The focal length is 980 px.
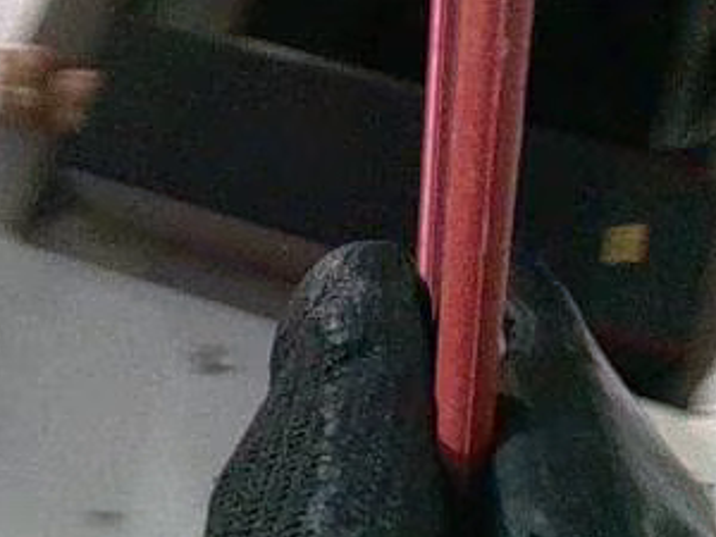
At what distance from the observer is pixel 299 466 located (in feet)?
0.207

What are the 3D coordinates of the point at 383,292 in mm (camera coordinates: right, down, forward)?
(2, 2, 76)

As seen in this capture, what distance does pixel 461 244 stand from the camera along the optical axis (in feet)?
0.215

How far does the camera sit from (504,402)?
6.6 cm

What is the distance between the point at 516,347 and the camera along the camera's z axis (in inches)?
2.77

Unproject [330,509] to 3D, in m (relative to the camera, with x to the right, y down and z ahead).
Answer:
(-0.002, 0.015, 0.059)

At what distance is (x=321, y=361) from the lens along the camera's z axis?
0.071 meters

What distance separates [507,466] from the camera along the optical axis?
0.063 metres

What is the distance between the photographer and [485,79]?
2.44 inches

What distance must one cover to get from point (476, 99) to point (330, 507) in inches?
1.08

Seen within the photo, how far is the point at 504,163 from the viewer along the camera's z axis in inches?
2.54

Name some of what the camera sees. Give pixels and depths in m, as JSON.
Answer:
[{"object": "red bar", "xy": [490, 10], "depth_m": 0.061}]
